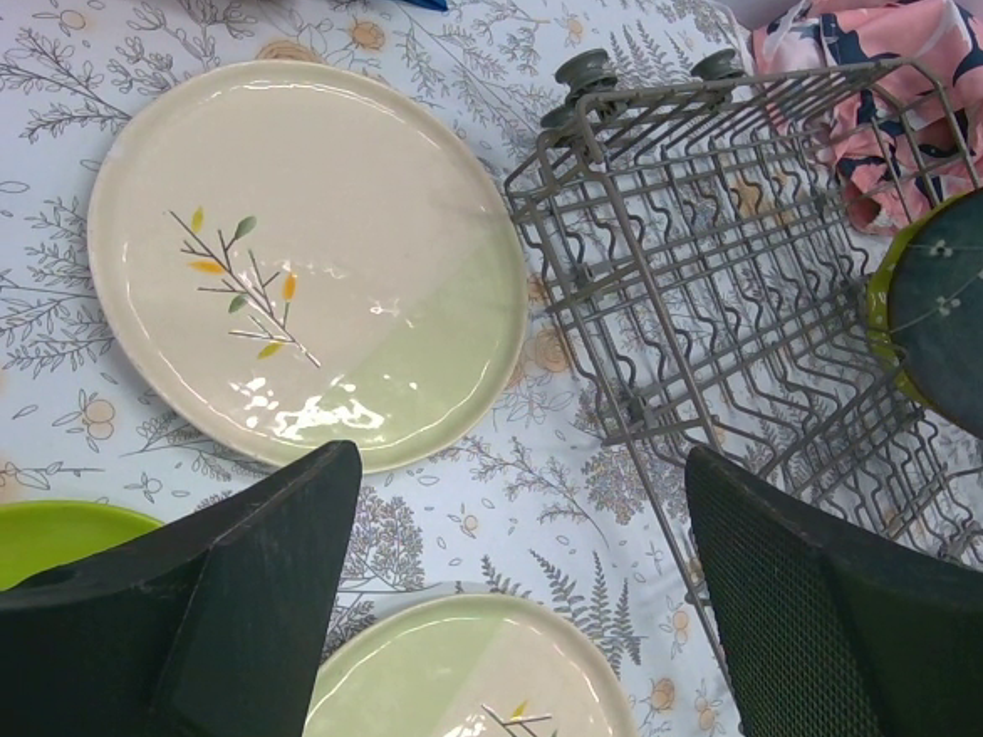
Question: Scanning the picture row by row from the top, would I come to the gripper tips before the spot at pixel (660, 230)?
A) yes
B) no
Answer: B

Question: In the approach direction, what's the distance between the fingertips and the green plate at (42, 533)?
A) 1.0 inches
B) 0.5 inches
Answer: A

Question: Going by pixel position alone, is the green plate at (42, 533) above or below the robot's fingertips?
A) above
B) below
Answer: B

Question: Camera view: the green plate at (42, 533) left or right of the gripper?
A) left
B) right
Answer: A

